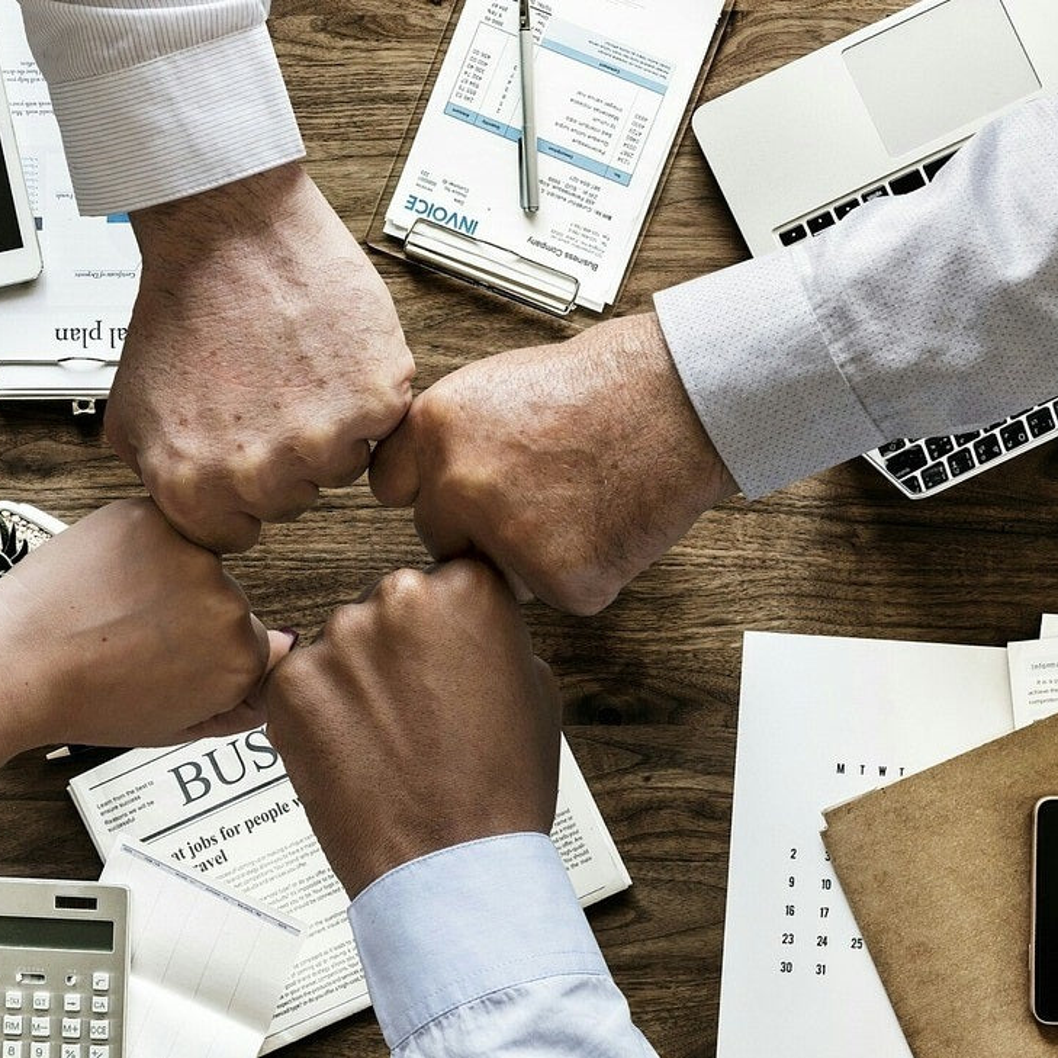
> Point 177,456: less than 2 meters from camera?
yep
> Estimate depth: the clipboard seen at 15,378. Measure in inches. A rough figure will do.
48 inches
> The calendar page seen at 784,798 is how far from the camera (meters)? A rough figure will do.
1.20 meters
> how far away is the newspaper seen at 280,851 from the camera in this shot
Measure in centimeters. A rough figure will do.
121 centimeters
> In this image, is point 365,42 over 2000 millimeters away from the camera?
nope
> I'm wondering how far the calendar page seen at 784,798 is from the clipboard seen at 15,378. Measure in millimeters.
520 millimeters
